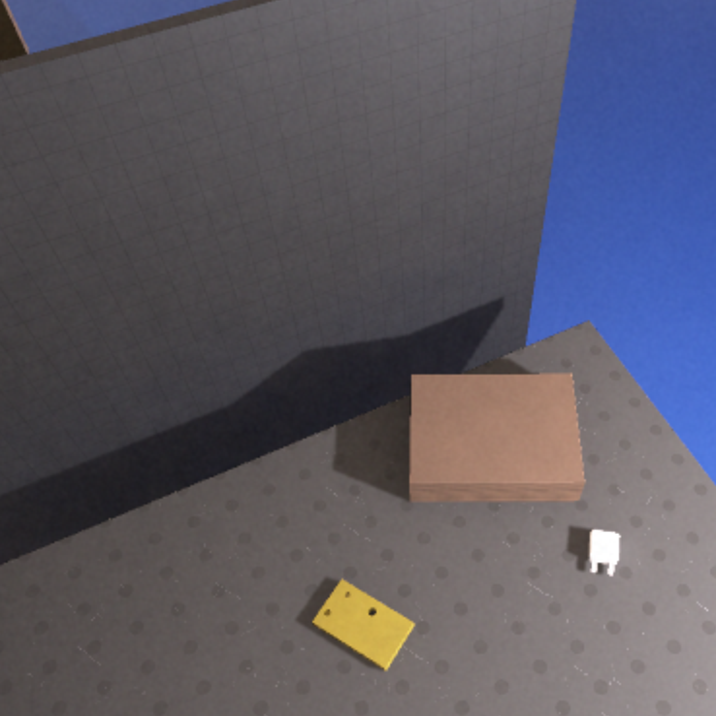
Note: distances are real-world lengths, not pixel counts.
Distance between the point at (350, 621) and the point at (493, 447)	290 millimeters
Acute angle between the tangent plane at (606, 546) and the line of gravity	88°
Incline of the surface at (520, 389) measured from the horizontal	0°
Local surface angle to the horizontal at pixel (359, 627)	0°
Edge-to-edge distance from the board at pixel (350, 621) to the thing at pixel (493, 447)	140 millimeters
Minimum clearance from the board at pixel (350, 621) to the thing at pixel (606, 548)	235 millimeters
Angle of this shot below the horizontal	54°
